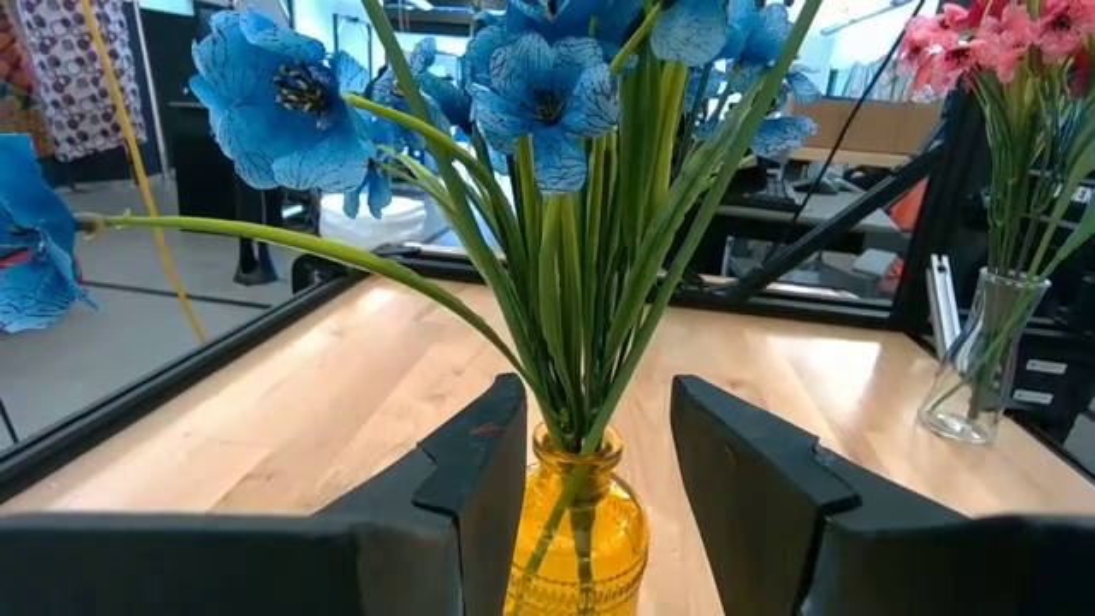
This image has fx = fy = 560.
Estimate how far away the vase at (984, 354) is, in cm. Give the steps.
Physical span ≈ 14.4 cm
Endpoints: (951, 437), (1017, 276)
Apparent span = √((1017 - 951)² + (437 - 276)²) = 174 px
Distance = focal length × physical span / apparent span = 560 × 14.4 / 174 = 46.3 cm
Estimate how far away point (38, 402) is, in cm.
195.6
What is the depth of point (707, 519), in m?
0.094
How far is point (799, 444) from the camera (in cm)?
7.5
